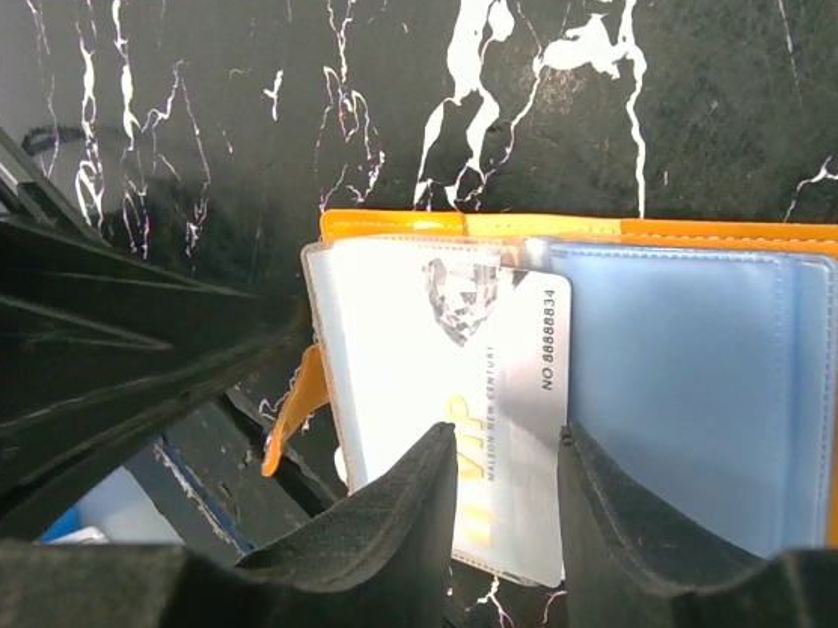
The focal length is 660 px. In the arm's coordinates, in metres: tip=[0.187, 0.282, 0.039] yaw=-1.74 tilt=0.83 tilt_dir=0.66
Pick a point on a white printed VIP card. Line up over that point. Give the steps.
White printed VIP card: pixel (443, 324)
Spot straight below the gripper: (526, 421)
Gap right in the picture ≈ -0.020 m
Gap up in the picture ≈ 0.021 m
Picture right, in the arm's axes = (cos(yaw), sin(yaw)) = (cos(-1.74), sin(-1.74)) = (-0.168, -0.986)
Picture up, in the arm's axes = (-sin(yaw), cos(yaw)) = (0.986, -0.168)
Move = gap right × picture right + gap up × picture up = -0.020 × (-0.168, -0.986) + 0.021 × (0.986, -0.168) = (0.024, 0.016) m
Goal = tip + move = (0.187, 0.282) + (0.024, 0.016) = (0.211, 0.298) m
Distance to move = √(0.024² + 0.016²) = 0.029 m
Lined up before the move (within 0.02 m)? 0.029 ≥ 0.02, so no
